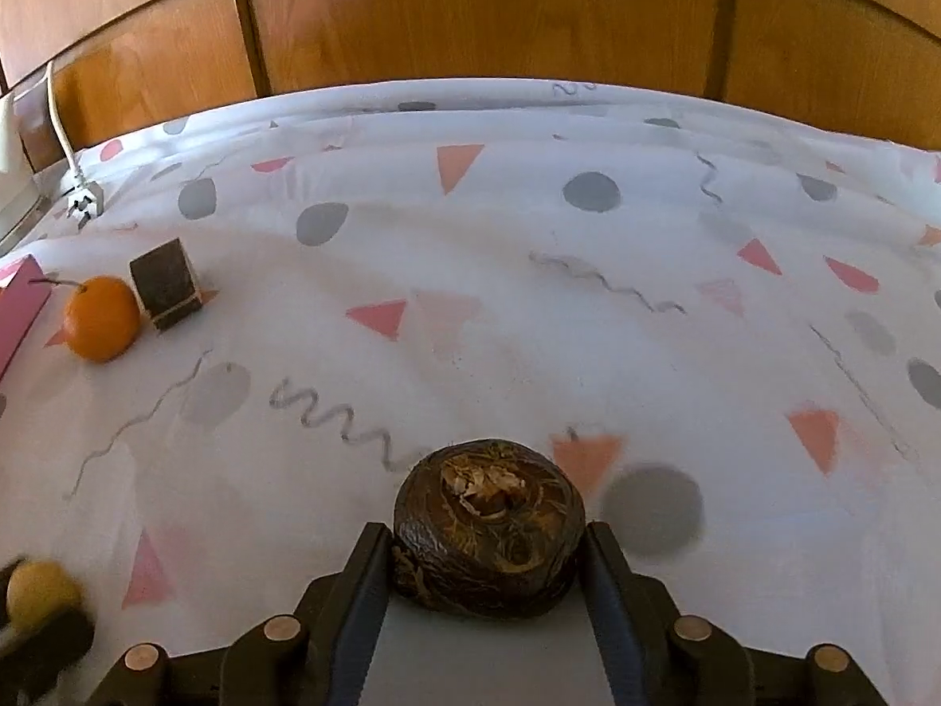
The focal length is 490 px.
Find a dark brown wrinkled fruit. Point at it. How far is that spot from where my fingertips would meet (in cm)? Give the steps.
Where the fingertips would meet: at (488, 535), depth ≈ 12.9 cm
Dark brown wrinkled fruit: at (487, 536), depth ≈ 10.2 cm
Ahead = object depth - fingertip depth = 10.2 - 12.9 = -2.7 cm
Right of the fingertips ≈ 0.0 cm
Down from the fingertips ≈ -0.7 cm
Straight-line distance = sqrt(ahead^2 + right^2 + down^2) = sqrt((-2.7)^2 + 0.0^2 + (-0.7)^2) = 2.8 cm
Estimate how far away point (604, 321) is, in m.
0.18
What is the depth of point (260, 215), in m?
0.24
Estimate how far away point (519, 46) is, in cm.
30.8
